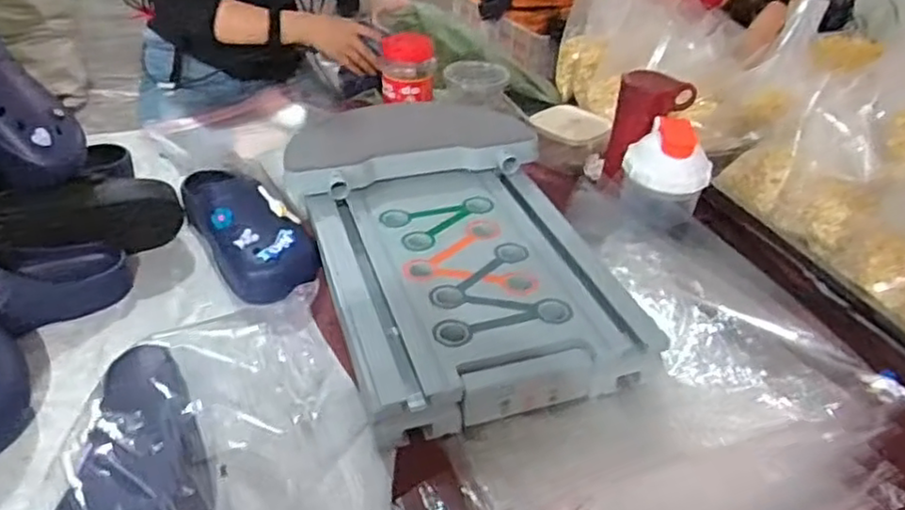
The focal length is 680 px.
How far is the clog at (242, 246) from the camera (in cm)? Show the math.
Endpoints: (203, 170), (282, 299)
Actual size ≈ 18.8 cm
Size in pixels = √((282 − 203)² + (299 − 170)²) = 151 px
Distance = focal length × actual size / size in pixels = 680 × 18.8 / 151 = 84.7 cm
